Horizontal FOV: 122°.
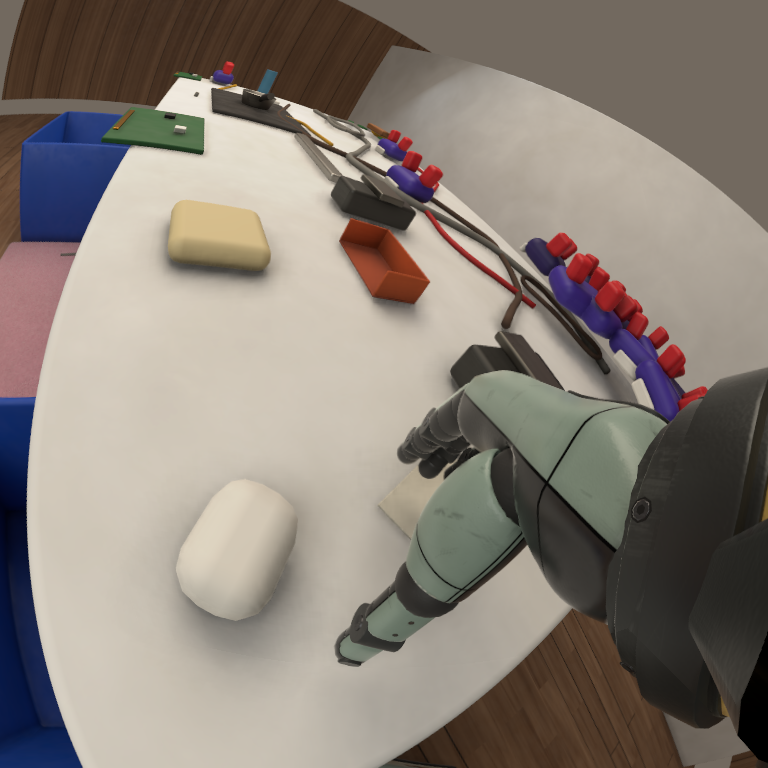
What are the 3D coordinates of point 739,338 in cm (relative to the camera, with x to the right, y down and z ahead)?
(142.0, -18.2, 93.6)

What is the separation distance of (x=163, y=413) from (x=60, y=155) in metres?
1.485

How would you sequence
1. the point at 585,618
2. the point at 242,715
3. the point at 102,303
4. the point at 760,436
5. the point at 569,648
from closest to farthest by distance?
the point at 760,436 → the point at 242,715 → the point at 102,303 → the point at 569,648 → the point at 585,618

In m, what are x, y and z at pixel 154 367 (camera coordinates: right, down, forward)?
(-0.148, -0.011, 0.201)

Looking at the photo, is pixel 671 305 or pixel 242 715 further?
pixel 671 305

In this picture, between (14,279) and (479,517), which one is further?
(14,279)

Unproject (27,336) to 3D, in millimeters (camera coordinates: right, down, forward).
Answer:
(-1113, -148, 728)

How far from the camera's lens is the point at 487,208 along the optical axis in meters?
1.930

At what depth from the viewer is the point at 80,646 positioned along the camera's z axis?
8.6cm

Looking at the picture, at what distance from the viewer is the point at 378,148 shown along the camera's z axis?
1200 millimetres

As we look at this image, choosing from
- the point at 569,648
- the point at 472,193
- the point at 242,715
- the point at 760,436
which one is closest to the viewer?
the point at 760,436

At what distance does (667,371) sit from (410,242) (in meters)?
0.537

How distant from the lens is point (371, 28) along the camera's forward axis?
2.977 m

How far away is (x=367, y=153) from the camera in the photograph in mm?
1084

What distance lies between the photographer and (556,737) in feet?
2.387

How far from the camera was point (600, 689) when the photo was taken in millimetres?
929

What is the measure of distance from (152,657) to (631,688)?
2.023 m

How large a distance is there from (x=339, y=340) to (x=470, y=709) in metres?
1.130

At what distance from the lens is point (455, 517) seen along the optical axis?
8.6 centimetres

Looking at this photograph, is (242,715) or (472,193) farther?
(472,193)

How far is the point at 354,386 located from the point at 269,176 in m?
0.443

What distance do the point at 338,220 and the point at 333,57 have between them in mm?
4733

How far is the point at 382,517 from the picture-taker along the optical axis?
0.219 meters
